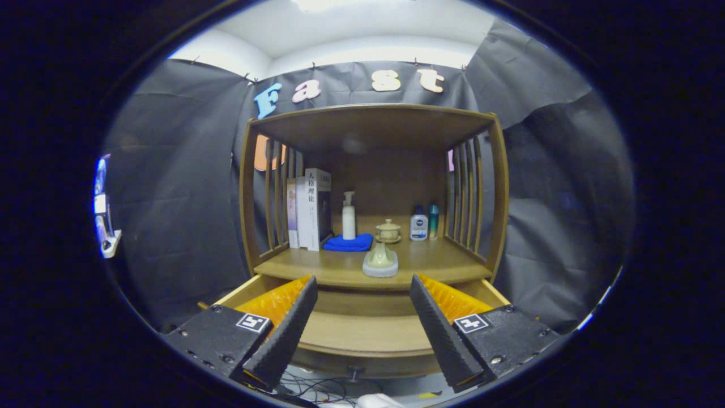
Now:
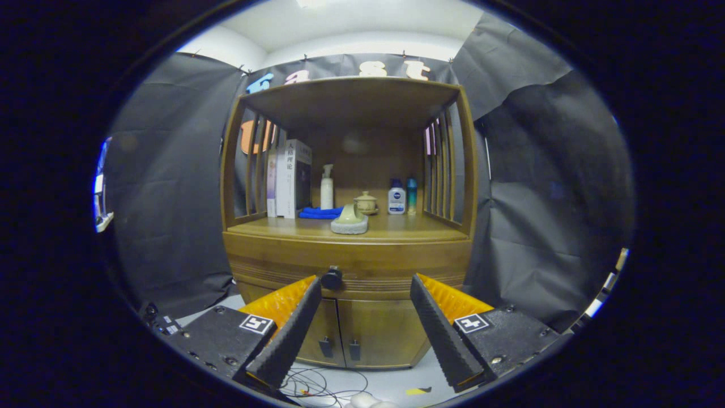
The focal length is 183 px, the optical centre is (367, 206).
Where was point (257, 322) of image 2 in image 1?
on the gripper
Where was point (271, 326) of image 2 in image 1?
on the gripper
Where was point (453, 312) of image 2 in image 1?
on the gripper
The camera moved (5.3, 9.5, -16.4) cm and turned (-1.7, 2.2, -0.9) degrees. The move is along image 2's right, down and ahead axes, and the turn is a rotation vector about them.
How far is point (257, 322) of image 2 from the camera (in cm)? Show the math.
In image 1: it moves with the camera, so can't triangulate
Depth by eye ≈ 6.1 cm
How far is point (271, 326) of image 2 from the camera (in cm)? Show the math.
In image 1: it moves with the camera, so can't triangulate
Depth by eye ≈ 6.2 cm
